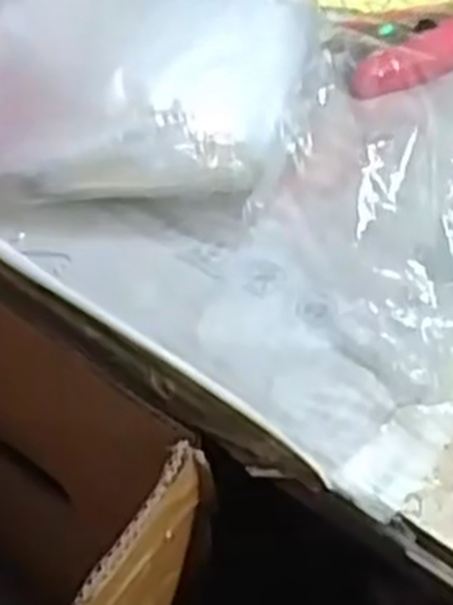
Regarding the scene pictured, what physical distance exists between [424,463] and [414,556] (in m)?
0.045

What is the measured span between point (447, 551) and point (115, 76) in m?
0.295

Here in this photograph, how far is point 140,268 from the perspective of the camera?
52.0 cm

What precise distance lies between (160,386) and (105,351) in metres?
0.036

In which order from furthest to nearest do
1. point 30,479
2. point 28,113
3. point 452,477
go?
1. point 30,479
2. point 28,113
3. point 452,477

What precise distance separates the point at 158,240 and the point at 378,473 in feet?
0.562

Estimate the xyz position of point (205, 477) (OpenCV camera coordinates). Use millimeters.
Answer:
(-11, 91, 503)

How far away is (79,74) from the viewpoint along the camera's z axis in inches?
21.49

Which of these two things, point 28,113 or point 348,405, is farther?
point 28,113

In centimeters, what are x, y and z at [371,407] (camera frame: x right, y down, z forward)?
(7.1, 5.1, 47.5)

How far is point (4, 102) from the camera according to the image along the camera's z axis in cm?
55.4

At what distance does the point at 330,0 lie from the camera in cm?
62.7

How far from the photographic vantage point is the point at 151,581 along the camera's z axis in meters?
0.496

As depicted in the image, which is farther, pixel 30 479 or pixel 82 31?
pixel 30 479

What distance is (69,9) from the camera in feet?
1.890

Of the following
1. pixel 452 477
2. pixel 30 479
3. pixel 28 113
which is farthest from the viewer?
pixel 30 479

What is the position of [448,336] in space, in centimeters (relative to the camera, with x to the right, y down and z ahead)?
(11.4, 1.8, 50.3)

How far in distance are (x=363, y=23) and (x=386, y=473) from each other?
29.0 cm

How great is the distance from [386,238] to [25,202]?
19.4cm

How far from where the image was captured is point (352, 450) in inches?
18.20

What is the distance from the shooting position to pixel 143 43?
549 millimetres

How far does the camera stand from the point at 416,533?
1.456ft
